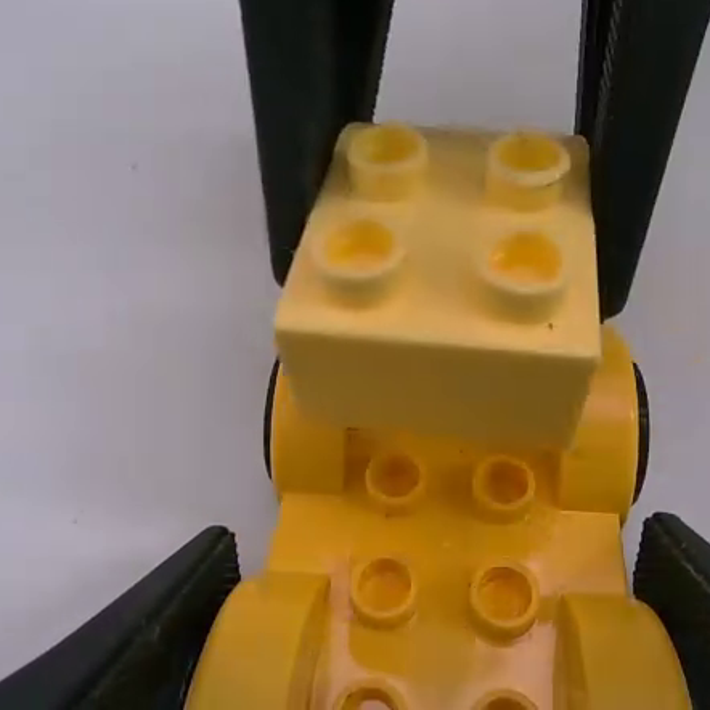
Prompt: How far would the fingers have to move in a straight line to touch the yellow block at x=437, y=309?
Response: 4.5 cm

